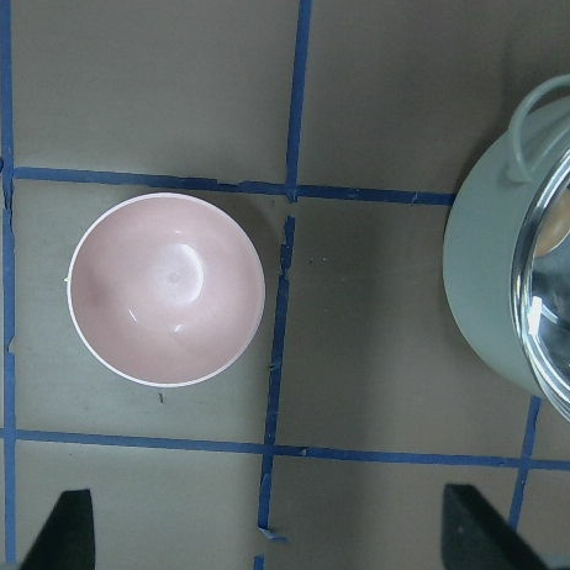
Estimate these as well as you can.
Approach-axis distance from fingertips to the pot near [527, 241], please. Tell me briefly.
20.8 centimeters from the fingertips.
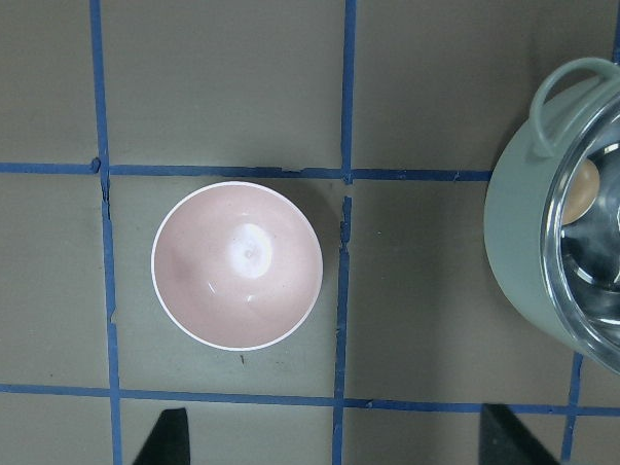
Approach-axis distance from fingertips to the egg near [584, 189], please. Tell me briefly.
22.5 centimeters from the fingertips.
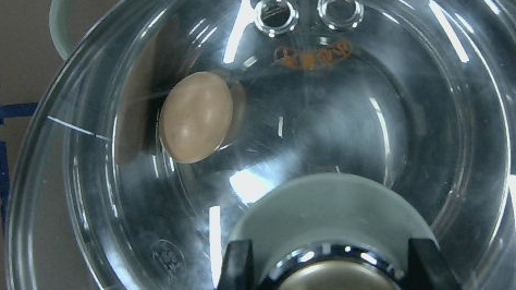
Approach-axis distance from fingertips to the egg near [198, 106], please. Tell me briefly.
10.2 centimeters from the fingertips.
